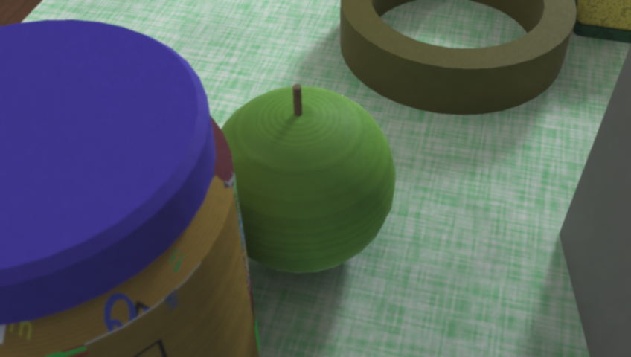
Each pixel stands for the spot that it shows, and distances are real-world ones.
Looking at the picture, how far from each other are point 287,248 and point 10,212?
3.71 inches

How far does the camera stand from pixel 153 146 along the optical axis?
0.135 m

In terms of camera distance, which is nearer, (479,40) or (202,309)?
(202,309)

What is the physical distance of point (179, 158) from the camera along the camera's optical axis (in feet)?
0.434

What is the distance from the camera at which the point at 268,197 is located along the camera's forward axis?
7.78 inches

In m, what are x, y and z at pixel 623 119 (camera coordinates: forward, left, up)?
(0.190, -0.084, 0.016)

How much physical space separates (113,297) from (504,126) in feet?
0.646

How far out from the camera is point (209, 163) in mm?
143

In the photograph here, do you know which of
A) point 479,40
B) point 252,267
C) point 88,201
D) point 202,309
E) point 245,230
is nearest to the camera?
point 88,201

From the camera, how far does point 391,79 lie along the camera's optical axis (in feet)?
0.948

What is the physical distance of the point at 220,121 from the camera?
0.289m

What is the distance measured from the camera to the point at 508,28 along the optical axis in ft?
1.086

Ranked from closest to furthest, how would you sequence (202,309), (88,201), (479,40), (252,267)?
(88,201), (202,309), (252,267), (479,40)

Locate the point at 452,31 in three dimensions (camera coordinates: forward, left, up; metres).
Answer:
(0.330, -0.066, 0.070)

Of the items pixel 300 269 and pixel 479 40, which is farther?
pixel 479 40

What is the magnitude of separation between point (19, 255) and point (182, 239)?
0.105 ft

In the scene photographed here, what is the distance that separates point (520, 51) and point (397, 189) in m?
0.078

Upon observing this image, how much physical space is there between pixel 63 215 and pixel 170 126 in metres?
0.028

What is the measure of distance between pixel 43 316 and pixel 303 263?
0.098 metres

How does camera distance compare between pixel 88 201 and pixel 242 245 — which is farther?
pixel 242 245

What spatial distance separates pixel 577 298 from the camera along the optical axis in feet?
0.734

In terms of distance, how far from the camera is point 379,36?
0.943 feet

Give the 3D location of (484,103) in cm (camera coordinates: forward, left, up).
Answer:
(28.5, -7.0, 3.1)
